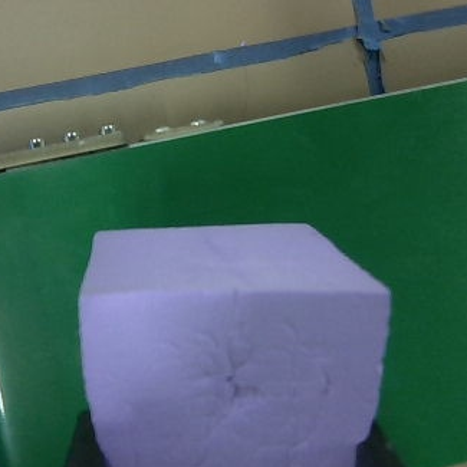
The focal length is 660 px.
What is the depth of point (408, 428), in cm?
25.7
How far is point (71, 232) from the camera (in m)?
0.25
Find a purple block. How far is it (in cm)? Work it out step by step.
Location: (234, 339)
Edge pixels: (86, 387), (378, 387)
Apparent span = 378 - 86 = 292 px
True span ≈ 5.9 cm
Depth = focal length * true span / apparent span = 660 * 5.9 / 292 = 13.3 cm
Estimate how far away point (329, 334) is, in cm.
13.2
